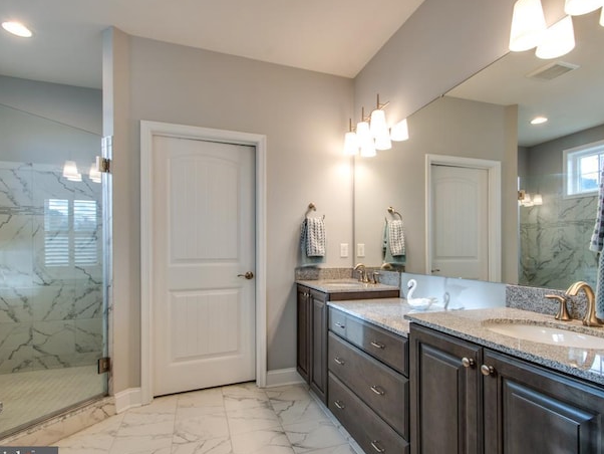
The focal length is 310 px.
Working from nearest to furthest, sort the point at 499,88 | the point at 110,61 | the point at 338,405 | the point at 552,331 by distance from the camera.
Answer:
the point at 552,331, the point at 499,88, the point at 338,405, the point at 110,61

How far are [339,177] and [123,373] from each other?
7.64 ft

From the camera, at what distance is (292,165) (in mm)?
2765

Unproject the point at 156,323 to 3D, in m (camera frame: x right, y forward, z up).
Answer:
(-1.13, 2.42, -0.75)

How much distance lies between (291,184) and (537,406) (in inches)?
87.3

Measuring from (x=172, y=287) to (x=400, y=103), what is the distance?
7.43ft

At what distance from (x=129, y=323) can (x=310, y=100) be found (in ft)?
7.72

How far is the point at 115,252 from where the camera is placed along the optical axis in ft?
7.37

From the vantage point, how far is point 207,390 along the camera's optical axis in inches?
99.9

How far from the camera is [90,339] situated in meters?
2.61

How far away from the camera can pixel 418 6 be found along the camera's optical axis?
7.05 feet

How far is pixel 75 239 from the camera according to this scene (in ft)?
8.96

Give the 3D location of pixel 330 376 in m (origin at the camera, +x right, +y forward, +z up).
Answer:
(0.19, 2.05, -0.98)

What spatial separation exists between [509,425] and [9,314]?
3.54m

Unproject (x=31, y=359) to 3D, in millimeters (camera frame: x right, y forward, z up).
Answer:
(-2319, 2673, -1133)

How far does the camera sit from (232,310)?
8.71 ft

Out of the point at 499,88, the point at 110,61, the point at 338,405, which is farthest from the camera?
the point at 110,61

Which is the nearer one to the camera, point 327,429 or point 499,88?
point 499,88

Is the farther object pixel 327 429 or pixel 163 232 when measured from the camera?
pixel 163 232

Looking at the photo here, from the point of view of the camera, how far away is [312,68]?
2836 mm

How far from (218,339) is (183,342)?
275 mm

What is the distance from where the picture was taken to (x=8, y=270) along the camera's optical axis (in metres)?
2.60

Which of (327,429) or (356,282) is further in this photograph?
(356,282)
